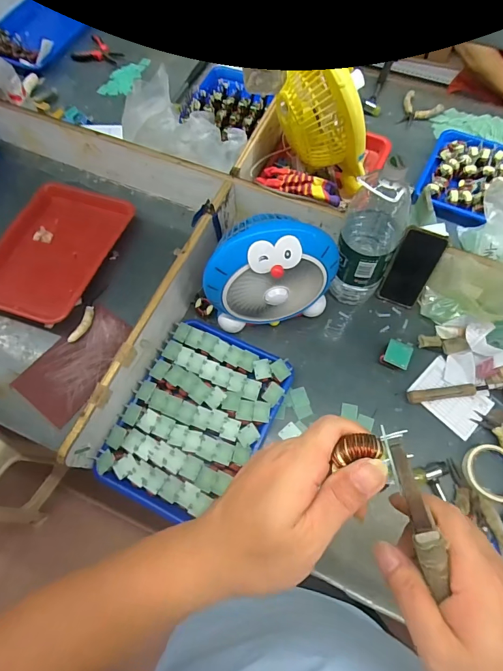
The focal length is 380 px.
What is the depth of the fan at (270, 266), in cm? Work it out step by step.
Opposite edges: (202, 273), (336, 273)
Real size ≈ 24.0 cm
Apparent size = 336 - 202 = 134 px
Depth = focal length · real size / apparent size = 380 · 24.0 / 134 = 68.1 cm
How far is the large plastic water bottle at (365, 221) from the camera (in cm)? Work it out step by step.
Opposite edges: (402, 163), (338, 301)
Real size ≈ 26.9 cm
Apparent size = √((402 - 338)² + (301 - 163)²) = 152 px
Depth = focal length · real size / apparent size = 380 · 26.9 / 152 = 67.2 cm
